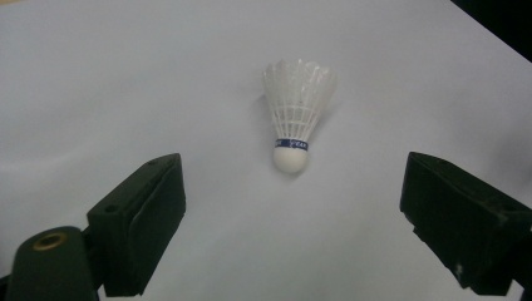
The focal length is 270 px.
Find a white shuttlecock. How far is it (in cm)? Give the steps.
Pixel: (300, 83)
Opposite edges: (299, 60), (299, 171)
Apparent span = 171 - 60 = 111 px
Real span ~ 8.1 cm
Depth = focal length * real span / apparent span = 270 * 8.1 / 111 = 19.7 cm
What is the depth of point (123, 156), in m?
0.20
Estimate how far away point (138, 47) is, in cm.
24.2
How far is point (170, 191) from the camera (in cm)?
8.5
